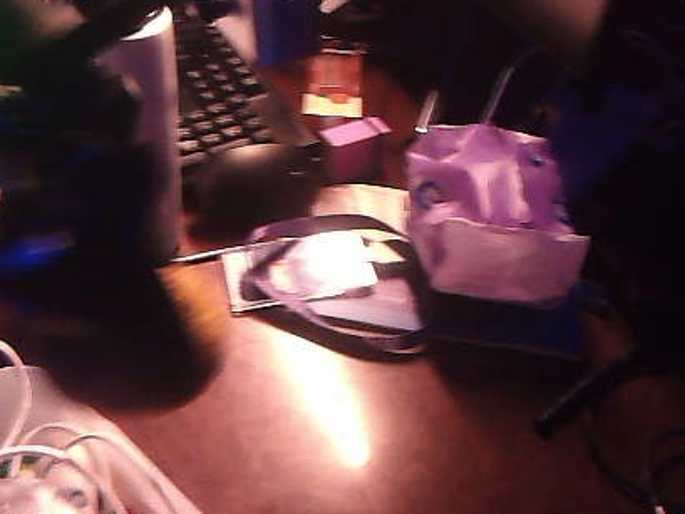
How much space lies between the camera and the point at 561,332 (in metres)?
0.545

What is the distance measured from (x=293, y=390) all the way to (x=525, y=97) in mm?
390

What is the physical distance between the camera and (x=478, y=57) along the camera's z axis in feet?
2.594

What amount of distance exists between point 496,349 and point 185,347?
0.215 meters

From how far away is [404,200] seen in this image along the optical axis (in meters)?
0.625

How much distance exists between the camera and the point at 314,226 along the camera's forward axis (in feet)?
1.945

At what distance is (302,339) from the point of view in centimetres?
52.4

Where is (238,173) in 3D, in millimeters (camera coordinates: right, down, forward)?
(-80, -65, 590)

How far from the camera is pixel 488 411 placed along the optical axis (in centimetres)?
49.3

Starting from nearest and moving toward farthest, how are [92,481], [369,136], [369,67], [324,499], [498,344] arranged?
1. [92,481]
2. [324,499]
3. [498,344]
4. [369,136]
5. [369,67]

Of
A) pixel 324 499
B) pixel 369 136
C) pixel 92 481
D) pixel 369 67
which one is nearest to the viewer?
pixel 92 481

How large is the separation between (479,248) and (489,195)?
0.039 meters

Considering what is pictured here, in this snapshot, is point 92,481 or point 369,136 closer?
point 92,481

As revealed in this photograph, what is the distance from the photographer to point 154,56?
466 millimetres

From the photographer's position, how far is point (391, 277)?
0.567 m

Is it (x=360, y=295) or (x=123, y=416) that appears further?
(x=360, y=295)

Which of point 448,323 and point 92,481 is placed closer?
point 92,481

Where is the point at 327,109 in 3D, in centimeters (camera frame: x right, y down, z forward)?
(-1.4, -13.8, 71.1)

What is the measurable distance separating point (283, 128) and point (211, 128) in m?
0.060

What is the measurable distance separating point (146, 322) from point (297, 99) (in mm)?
300

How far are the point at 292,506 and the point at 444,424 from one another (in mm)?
112

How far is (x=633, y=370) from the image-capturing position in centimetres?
52.9

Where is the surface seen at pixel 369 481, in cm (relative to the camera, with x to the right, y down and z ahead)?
(1.6, 13.1, 44.6)
